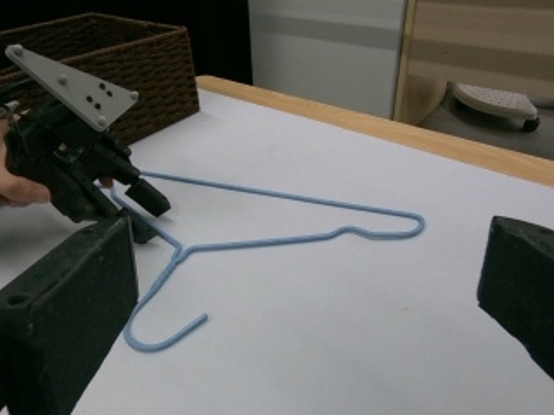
- the white table @ x=355, y=344 to the point at x=501, y=339 dist: 3.7 inches
- foreground pick, the point at x=227, y=113 vs the white table @ x=355, y=344: the white table @ x=355, y=344
- farther from viewpoint the point at x=527, y=191 vs the point at x=501, y=339: the point at x=527, y=191
- range to the point at x=373, y=303: 10.9 inches
- the point at x=265, y=325-the point at x=528, y=144 closer to camera: the point at x=265, y=325
- Distance (the point at x=528, y=144, the point at x=227, y=113): 59.8 inches
- point-to-point distance the point at x=373, y=303–the point at x=492, y=111: 67.0 inches
